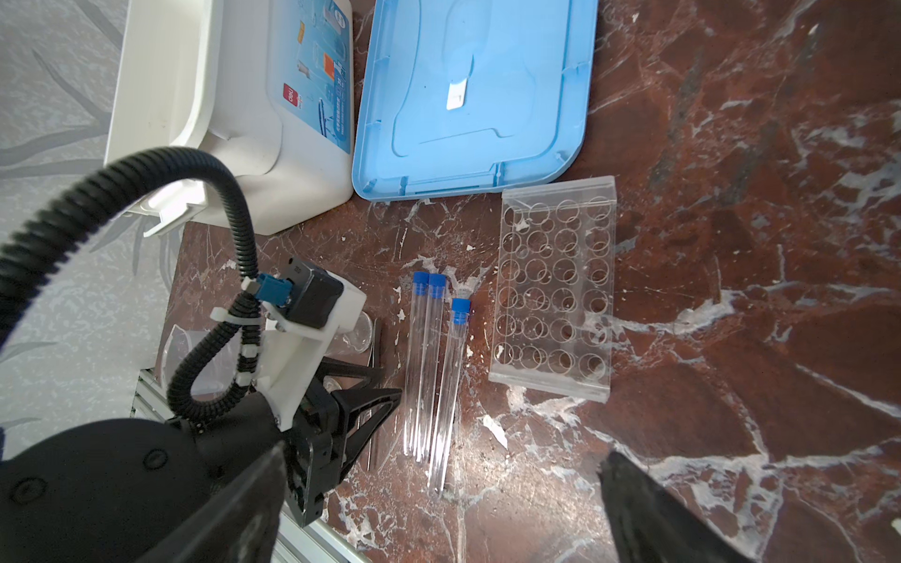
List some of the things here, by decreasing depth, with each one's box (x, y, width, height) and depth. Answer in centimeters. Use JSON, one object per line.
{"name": "blue plastic lid", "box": [352, 0, 246, 201], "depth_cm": 30.5}
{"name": "test tube with blue cap", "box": [415, 274, 32, 189], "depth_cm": 30.2}
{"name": "test tube with blue cap", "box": [428, 298, 43, 199], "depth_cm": 28.5}
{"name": "white plastic container", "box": [106, 0, 249, 236], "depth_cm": 27.7}
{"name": "blue plastic lid", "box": [451, 298, 20, 27], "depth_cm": 27.7}
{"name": "clear plastic well plate", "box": [489, 176, 127, 226], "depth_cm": 24.1}

